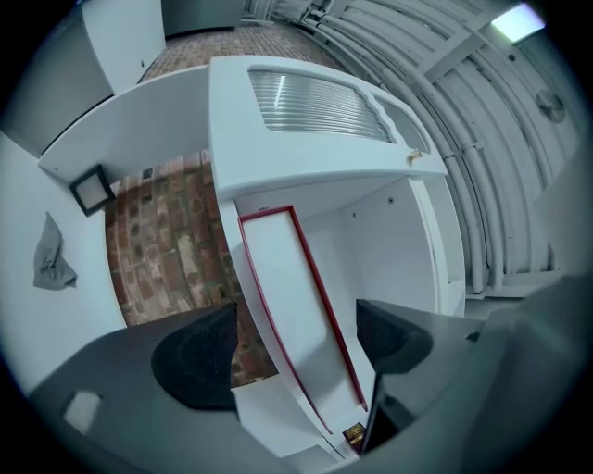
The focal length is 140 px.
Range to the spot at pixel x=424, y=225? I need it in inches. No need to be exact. 9 in, roughly.
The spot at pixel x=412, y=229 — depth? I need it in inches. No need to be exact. 10 in, roughly.
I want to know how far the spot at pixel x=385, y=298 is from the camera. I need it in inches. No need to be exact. It's 14 in away.
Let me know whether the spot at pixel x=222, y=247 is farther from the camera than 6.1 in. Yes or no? yes
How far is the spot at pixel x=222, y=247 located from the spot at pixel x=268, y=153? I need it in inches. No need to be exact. That's roughly 14 in.
